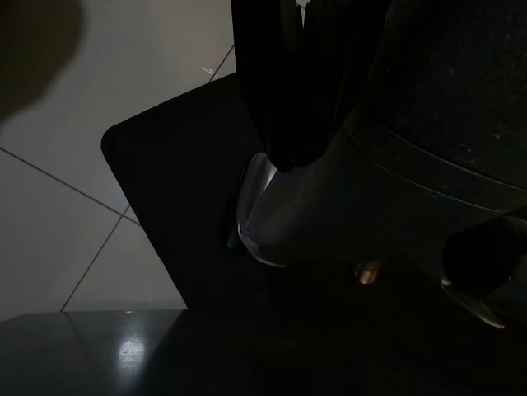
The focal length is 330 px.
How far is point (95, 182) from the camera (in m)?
0.566
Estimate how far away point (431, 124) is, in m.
0.116
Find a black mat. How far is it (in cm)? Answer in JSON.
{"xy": [189, 206], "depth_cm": 58.5}
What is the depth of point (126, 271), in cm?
55.6
